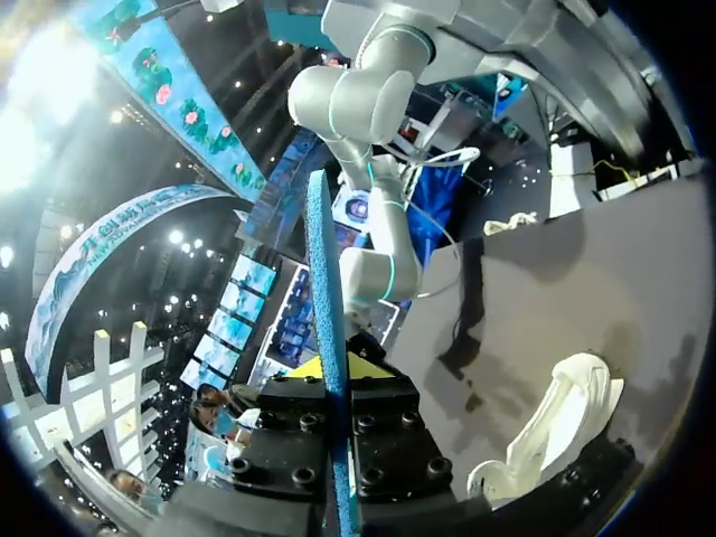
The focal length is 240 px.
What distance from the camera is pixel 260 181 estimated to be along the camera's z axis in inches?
225.16

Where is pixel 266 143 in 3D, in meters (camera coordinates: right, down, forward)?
(-2.205, -3.285, 5.383)

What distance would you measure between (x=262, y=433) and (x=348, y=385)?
0.039 meters

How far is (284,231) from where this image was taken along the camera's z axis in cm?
226.2

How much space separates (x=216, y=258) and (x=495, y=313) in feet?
21.194

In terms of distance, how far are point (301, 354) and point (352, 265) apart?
5.960 meters

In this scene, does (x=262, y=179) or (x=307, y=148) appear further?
(x=262, y=179)

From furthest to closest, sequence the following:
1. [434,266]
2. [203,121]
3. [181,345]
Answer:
1. [181,345]
2. [203,121]
3. [434,266]

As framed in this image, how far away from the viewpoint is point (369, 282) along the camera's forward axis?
0.452 metres

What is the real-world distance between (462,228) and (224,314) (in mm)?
6126

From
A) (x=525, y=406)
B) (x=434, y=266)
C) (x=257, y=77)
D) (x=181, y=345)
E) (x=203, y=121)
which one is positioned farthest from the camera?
(x=181, y=345)

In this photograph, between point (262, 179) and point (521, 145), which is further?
point (262, 179)

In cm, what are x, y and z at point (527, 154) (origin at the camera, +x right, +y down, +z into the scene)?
(159.2, -101.5, 150.0)

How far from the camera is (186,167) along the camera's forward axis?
365.2 cm

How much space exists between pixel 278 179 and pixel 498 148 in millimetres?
2519

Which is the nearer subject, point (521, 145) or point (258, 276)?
point (521, 145)

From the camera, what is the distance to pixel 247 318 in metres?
5.918

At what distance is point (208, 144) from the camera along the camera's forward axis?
11.918 ft

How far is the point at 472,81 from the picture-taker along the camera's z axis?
1.343m

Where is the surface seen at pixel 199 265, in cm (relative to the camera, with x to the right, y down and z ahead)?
(-374.2, -5.5, 505.0)

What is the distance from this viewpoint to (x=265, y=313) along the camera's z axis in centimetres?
597.7

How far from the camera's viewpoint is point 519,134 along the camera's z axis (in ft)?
5.031

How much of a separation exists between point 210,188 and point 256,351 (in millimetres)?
4318
